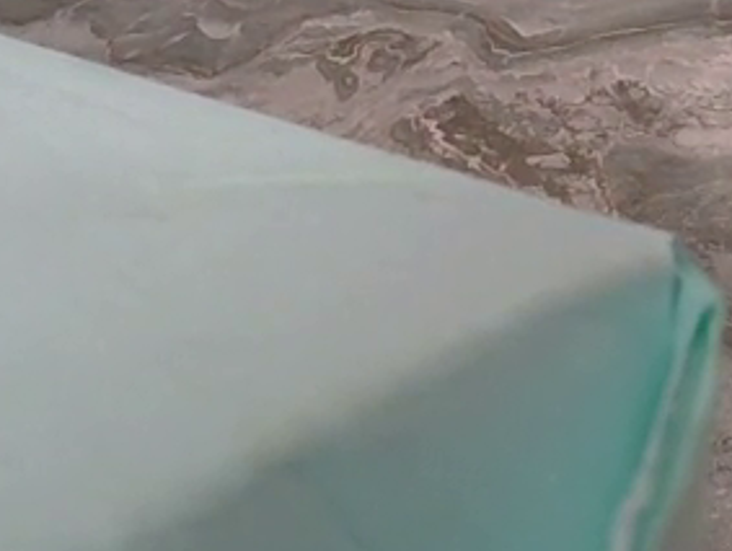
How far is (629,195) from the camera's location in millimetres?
343

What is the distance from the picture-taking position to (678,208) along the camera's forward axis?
332 mm

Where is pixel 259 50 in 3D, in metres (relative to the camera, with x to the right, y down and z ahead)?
(-0.047, -0.102, 0.487)

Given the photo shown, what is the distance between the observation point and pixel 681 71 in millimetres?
381

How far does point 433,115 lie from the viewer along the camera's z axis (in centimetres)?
41.0

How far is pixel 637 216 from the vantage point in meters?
0.33

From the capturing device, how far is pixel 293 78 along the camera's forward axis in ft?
1.51

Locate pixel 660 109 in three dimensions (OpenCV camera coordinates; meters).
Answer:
(0.109, -0.061, 0.369)

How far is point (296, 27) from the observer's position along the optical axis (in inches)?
19.29

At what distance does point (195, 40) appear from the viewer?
510 mm

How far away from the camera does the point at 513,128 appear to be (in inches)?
15.28
